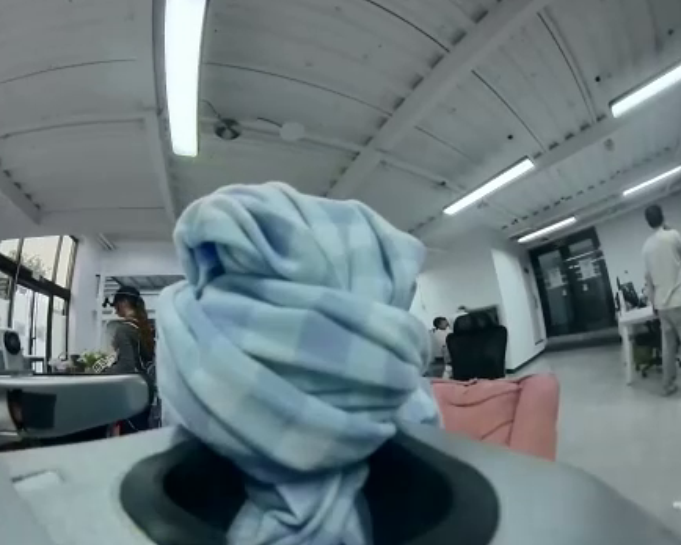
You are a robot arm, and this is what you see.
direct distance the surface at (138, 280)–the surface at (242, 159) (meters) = 1.7
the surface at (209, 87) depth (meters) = 1.4
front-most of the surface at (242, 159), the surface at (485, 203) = surface at (242, 159)
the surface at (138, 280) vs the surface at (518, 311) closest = surface at (138, 280)
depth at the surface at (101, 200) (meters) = 2.1
